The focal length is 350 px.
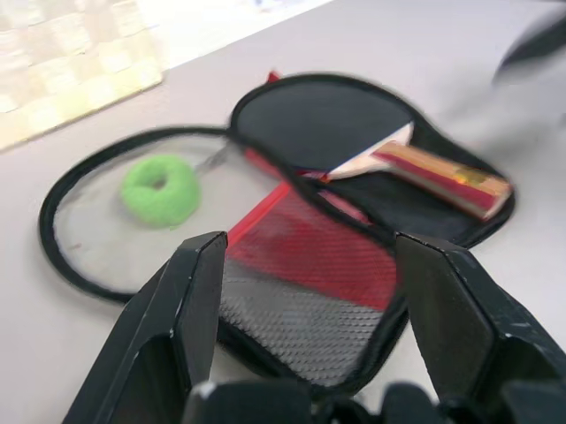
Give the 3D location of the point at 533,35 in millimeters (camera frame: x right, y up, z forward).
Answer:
(175, 125, 238)

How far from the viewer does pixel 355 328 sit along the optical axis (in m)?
0.18

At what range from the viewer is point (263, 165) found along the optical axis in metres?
0.30

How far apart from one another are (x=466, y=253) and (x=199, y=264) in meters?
0.06

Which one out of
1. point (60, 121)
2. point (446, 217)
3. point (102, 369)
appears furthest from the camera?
point (60, 121)

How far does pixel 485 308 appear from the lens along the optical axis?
64 millimetres

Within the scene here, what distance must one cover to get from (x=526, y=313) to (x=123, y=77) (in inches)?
18.72

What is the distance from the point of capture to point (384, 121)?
0.34 meters

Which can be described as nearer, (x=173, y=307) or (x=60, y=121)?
(x=173, y=307)

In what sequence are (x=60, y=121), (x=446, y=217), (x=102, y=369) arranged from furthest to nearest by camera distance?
(x=60, y=121) → (x=446, y=217) → (x=102, y=369)

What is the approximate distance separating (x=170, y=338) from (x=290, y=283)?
15.2cm

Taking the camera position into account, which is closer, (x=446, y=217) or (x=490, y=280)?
(x=490, y=280)

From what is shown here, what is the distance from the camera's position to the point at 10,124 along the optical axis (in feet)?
1.18

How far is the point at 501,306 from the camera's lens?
0.210 feet

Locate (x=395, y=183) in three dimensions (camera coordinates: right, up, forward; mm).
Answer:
(89, 24, 273)

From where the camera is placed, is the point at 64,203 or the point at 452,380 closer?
the point at 452,380

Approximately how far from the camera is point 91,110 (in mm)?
414

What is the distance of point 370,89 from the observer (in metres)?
0.38

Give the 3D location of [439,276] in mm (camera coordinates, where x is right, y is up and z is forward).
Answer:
(35, -14, 77)

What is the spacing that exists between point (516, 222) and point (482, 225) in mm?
33

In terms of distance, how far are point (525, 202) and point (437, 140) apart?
0.290ft

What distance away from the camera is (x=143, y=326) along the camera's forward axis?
0.06m

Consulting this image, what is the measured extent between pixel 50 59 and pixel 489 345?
1.502 ft
